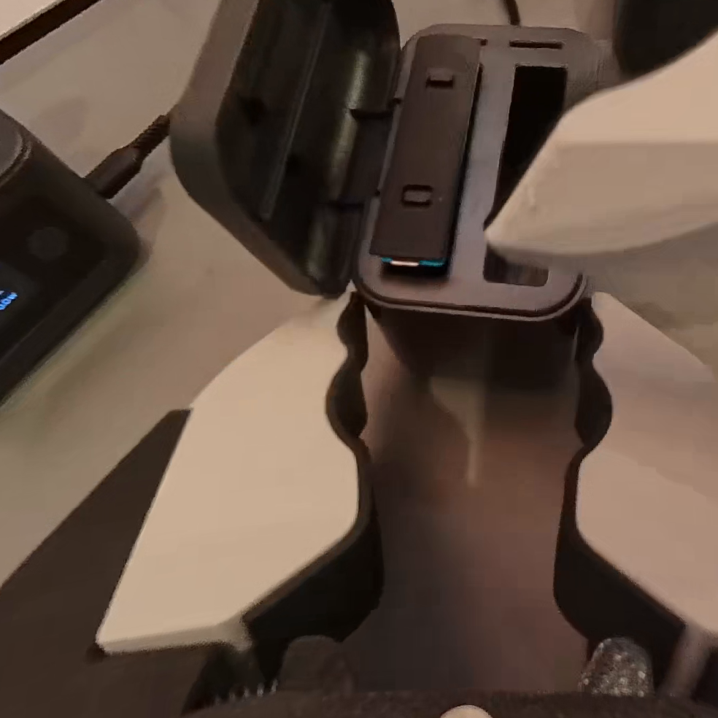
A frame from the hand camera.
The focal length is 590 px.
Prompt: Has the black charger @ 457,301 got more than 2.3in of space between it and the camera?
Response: Yes.

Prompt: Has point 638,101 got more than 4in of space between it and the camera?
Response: No.

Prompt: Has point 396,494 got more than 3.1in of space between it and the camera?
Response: Yes.

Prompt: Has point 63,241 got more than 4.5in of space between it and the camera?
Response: Yes.

